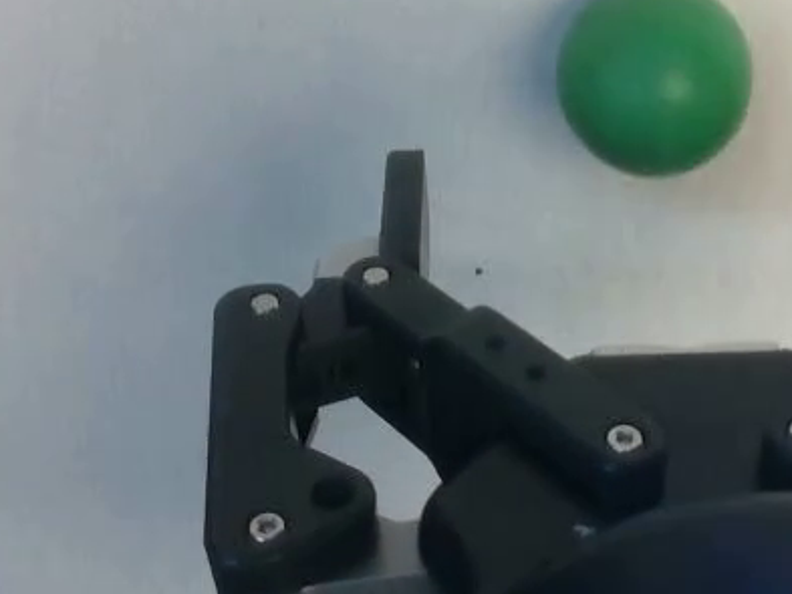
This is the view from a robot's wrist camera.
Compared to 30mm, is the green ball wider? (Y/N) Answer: Y.
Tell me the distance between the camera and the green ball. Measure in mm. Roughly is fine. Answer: 257
